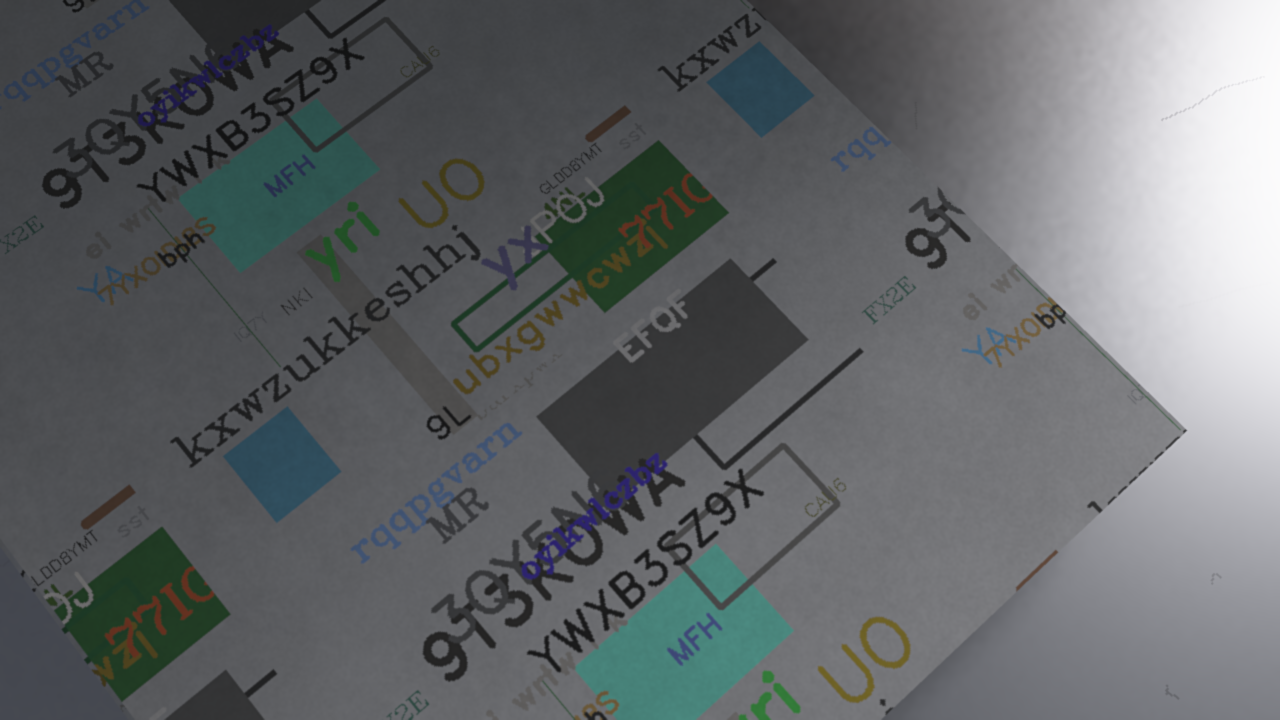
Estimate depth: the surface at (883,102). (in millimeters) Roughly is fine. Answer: 302 millimeters.
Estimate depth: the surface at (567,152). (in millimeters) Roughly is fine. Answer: 269 millimeters.
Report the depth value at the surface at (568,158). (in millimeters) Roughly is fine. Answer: 268 millimeters.
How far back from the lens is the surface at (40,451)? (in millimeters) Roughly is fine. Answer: 248 millimeters.
